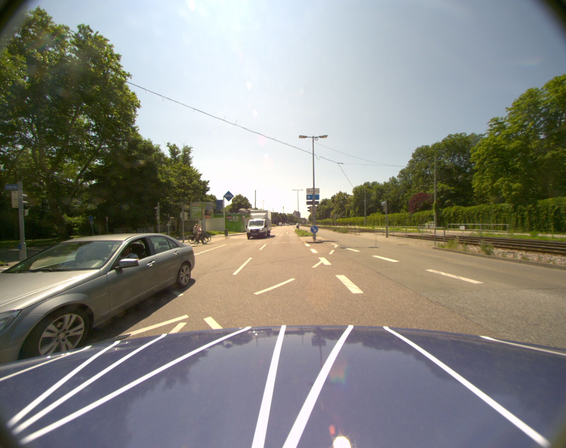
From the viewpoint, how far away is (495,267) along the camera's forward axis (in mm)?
6999

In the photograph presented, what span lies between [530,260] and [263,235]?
17901 millimetres

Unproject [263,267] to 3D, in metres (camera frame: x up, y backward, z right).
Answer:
(-1.59, -7.59, -0.77)

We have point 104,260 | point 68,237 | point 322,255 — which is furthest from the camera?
point 68,237

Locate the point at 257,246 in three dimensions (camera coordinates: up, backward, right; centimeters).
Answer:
(-151, -1460, -194)

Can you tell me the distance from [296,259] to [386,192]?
61.4 meters

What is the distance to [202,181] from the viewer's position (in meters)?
35.0

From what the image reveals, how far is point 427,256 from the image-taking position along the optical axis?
938 centimetres

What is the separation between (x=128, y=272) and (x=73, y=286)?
0.62 m

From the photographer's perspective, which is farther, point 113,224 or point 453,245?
point 113,224

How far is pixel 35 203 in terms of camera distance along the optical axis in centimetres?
3027

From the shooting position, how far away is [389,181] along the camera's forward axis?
59285 mm

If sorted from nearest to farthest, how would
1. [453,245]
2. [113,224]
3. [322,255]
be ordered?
1. [322,255]
2. [453,245]
3. [113,224]

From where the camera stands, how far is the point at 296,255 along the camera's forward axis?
10.1 metres

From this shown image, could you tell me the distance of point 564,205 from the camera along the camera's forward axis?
15673mm

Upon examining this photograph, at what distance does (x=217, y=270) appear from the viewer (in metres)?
7.33

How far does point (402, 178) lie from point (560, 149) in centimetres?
3347

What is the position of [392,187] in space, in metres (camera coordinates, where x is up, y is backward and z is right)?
(10.13, -52.26, 28.55)

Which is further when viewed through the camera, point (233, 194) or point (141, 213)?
point (233, 194)

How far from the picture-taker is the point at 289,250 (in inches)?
473

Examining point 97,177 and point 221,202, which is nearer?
point 97,177

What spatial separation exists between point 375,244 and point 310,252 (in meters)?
6.43

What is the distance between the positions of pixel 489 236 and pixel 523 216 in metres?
5.37
